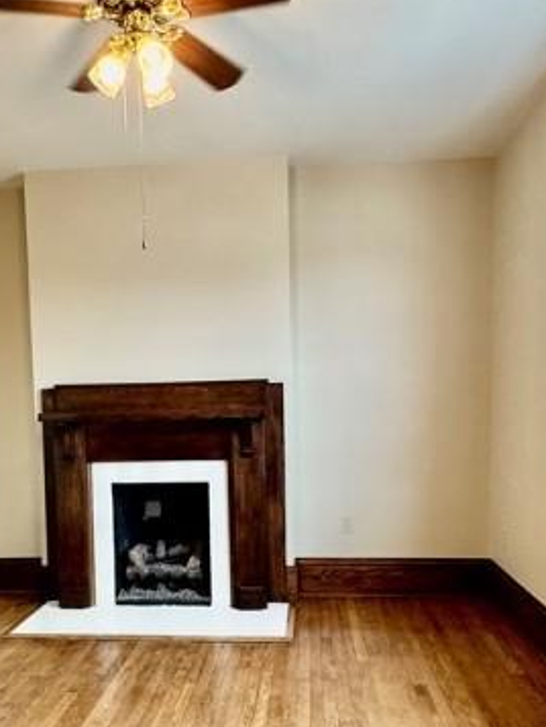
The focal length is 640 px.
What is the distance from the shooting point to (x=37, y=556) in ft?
13.8

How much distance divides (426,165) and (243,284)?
1422mm

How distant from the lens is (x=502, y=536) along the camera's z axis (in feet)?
12.8

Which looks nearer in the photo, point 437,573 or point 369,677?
point 369,677

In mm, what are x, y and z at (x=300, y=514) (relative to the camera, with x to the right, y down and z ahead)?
(176, 1024, 4196)

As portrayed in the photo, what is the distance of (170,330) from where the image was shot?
4082 mm

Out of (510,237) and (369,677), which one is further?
(510,237)

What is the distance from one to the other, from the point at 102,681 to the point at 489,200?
3.64 metres

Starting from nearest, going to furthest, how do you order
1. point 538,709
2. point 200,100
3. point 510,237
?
point 538,709
point 200,100
point 510,237

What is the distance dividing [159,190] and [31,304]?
109cm

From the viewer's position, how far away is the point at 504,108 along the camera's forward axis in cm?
360

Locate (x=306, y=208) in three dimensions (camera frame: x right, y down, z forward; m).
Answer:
(0.21, -0.98, 4.38)

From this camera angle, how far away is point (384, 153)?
4207 millimetres

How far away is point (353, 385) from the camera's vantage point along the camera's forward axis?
4280 mm

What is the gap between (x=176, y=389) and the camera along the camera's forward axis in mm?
3929

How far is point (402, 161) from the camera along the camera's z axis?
4361mm

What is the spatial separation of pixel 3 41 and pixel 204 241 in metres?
1.66

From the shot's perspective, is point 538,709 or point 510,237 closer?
point 538,709

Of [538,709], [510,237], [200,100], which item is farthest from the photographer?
[510,237]

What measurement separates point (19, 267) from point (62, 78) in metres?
1.73

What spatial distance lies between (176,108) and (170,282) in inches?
41.9

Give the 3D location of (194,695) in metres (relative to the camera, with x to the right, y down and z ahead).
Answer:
(-0.34, 1.46, 2.63)

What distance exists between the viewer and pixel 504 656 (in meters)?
3.05
